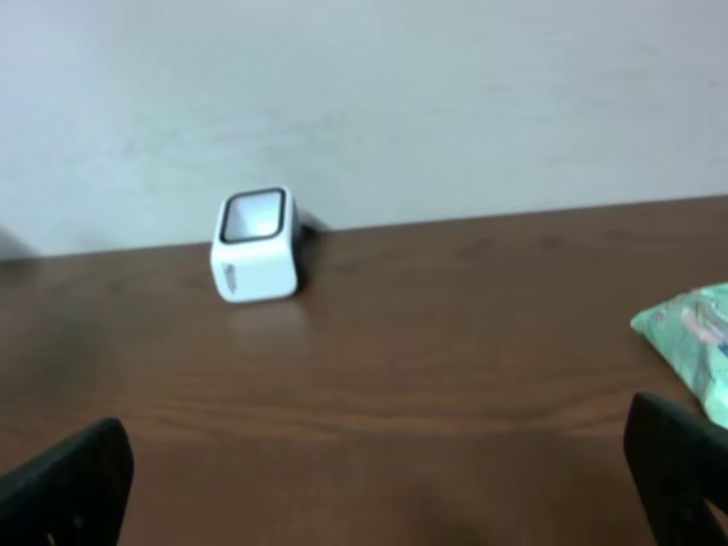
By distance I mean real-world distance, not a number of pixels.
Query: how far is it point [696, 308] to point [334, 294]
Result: Around 32.3 cm.
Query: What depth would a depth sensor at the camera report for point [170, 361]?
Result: 47.0 cm or so.
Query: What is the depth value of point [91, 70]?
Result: Roughly 59.9 cm from the viewpoint.
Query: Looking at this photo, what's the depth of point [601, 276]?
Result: About 47.5 cm from the camera.
